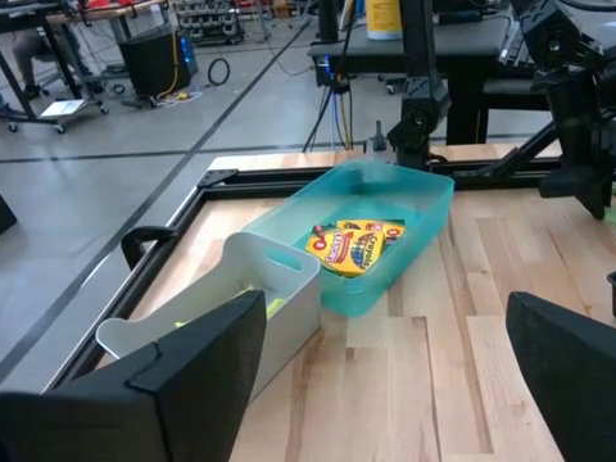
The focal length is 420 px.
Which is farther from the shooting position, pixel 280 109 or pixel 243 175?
pixel 280 109

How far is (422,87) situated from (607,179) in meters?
0.29

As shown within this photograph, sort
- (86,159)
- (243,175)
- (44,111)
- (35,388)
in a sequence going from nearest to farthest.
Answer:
(243,175) < (35,388) < (86,159) < (44,111)

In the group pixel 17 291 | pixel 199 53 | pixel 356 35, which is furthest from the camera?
pixel 199 53

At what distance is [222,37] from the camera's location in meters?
5.42

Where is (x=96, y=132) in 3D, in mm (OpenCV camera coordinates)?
(-1760, -824, 3671)

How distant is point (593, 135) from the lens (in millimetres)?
507

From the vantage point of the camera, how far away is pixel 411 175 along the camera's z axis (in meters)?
0.64

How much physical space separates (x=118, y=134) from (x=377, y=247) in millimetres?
3579

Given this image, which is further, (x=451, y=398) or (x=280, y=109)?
(x=280, y=109)

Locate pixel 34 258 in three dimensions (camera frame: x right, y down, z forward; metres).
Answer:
(-1.362, 0.140, 2.208)

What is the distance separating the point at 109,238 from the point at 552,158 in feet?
7.04

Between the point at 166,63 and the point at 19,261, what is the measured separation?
2.47m

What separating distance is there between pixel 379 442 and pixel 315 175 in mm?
498

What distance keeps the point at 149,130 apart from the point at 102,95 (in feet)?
3.61

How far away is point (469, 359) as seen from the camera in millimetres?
407

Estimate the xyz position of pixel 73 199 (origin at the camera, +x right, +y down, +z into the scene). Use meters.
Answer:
(-1.427, -0.192, 2.691)

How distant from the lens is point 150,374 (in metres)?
0.07

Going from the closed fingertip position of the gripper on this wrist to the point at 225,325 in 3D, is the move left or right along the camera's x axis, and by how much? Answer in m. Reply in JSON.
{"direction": "left", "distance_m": 0.037}

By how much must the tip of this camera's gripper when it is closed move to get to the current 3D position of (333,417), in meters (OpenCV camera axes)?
(0.003, 0.153, 0.273)

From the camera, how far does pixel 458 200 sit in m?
0.66

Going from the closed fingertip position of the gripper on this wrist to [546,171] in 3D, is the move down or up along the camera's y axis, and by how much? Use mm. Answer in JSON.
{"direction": "up", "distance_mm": 120}

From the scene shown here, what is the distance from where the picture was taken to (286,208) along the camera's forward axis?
60.7 centimetres

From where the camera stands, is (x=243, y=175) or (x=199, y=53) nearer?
(x=243, y=175)

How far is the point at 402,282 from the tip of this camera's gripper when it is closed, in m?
0.42

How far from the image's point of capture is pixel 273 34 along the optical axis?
554.2 centimetres

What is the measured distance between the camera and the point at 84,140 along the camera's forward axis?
3.56 m
